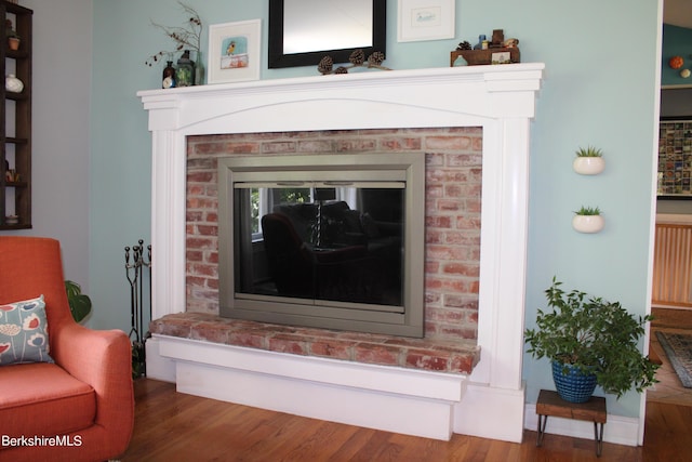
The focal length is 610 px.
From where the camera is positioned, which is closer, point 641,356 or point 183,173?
point 641,356

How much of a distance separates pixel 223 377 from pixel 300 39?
69.9 inches

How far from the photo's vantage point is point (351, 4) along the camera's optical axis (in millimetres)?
3027

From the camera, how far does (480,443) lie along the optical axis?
8.70 feet

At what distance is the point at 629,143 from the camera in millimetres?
2631

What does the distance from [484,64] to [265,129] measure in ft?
3.71

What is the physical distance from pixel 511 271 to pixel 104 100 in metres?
2.65

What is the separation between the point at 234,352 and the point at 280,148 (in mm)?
1048

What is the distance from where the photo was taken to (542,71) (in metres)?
2.58

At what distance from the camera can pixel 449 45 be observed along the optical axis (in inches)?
113

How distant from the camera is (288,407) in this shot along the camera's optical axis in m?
2.98

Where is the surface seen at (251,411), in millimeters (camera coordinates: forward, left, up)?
(2988, 461, -880)

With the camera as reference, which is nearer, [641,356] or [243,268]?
[641,356]

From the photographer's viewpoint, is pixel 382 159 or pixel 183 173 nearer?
pixel 382 159

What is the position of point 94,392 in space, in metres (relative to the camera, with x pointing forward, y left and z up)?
(2.08, 0.85, -0.55)

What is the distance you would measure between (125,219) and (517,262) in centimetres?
235

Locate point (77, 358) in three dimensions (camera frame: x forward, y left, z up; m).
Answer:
(2.22, 0.97, -0.46)

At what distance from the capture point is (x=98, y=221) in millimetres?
3820

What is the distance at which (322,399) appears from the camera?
290 centimetres

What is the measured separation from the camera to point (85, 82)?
378 cm

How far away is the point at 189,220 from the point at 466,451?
1884 millimetres
